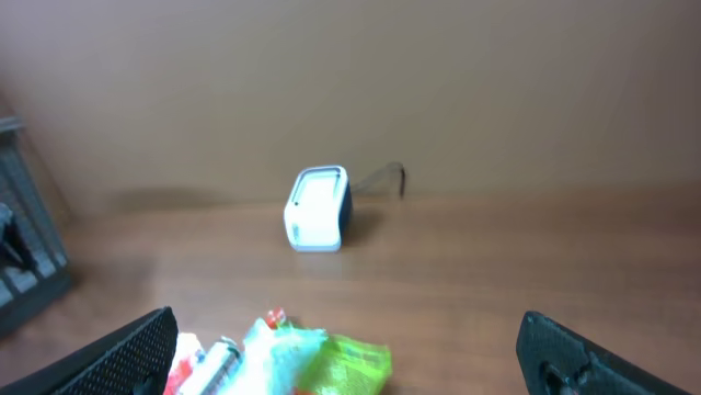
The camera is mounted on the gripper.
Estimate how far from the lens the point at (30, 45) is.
73.4 centimeters
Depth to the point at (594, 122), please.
52.2 centimeters
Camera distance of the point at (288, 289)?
47.9 centimeters
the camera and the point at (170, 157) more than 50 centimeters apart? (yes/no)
Yes
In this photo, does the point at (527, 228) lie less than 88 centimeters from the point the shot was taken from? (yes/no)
Yes
